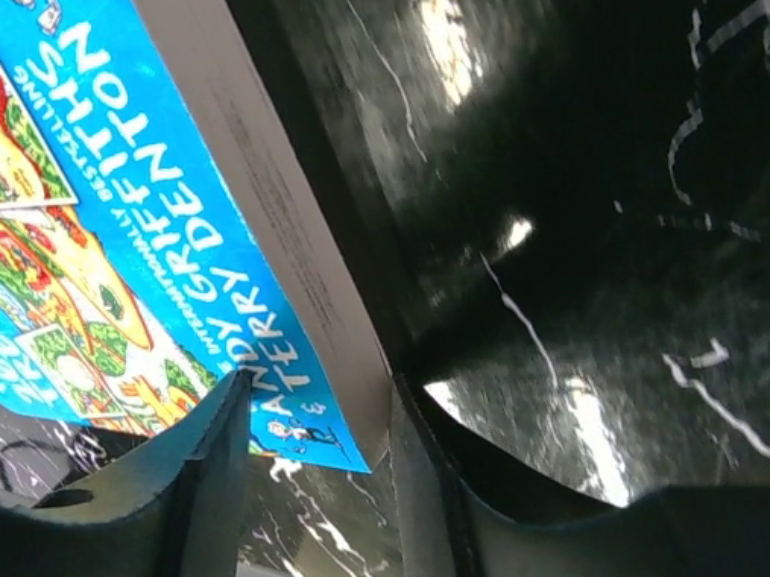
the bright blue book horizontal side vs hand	left
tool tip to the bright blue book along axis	3.0 cm
